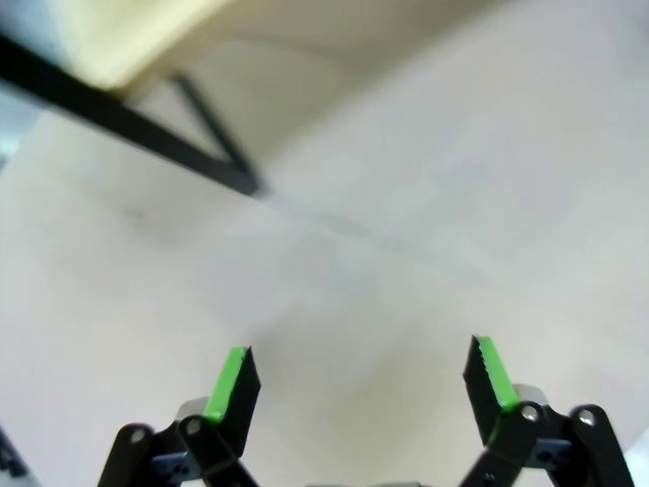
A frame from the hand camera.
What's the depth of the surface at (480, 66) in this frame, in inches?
9 in.
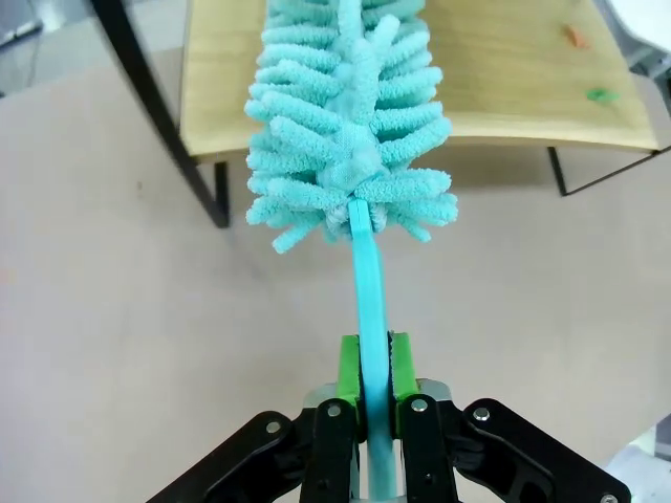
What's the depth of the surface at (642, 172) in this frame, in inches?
18 in.
